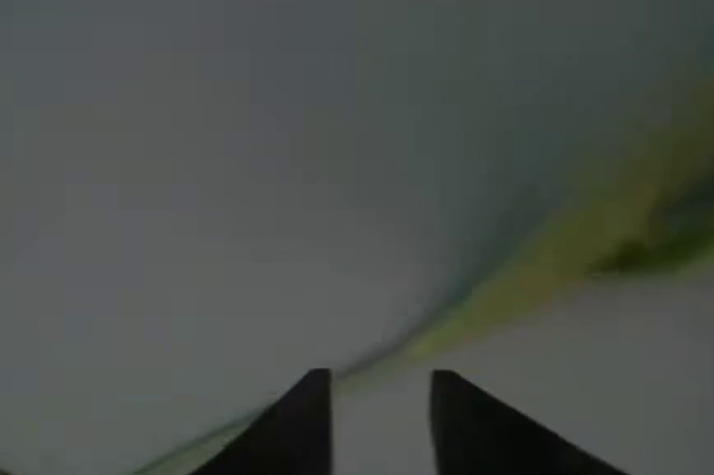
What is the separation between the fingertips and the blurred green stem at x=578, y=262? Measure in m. Estimated at 0.072 metres.
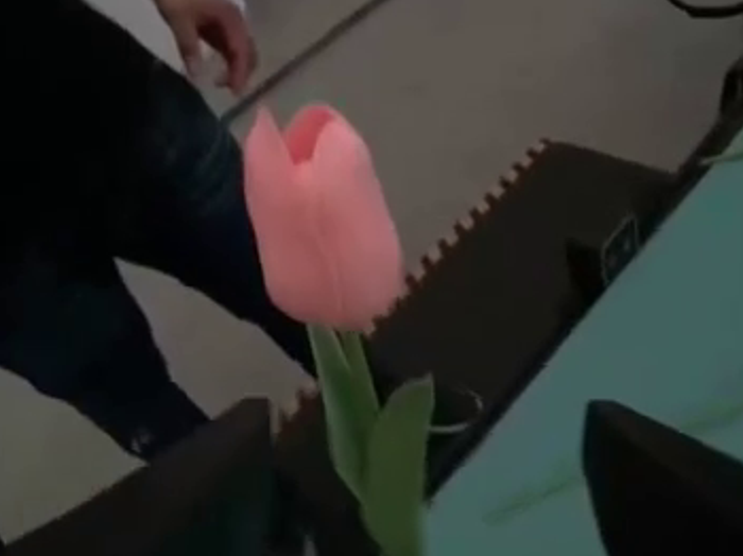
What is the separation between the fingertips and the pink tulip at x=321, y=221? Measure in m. Estimated at 0.049 metres.
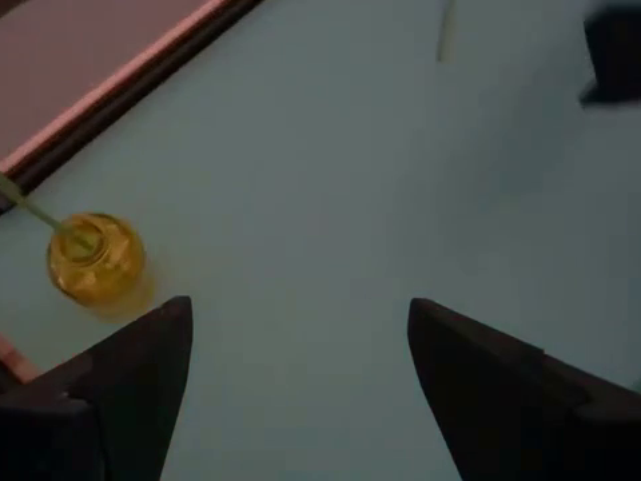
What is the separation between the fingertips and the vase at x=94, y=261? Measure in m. Estimated at 0.212 metres.
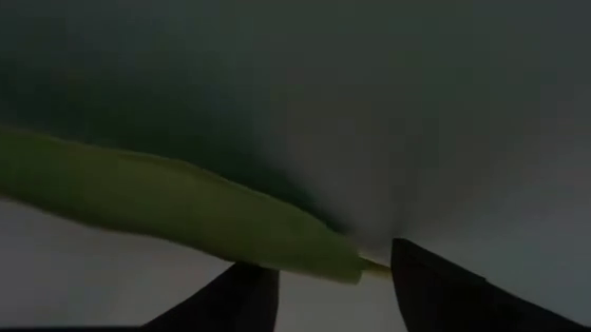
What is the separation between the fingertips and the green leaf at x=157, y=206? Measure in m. Estimated at 0.060 metres.
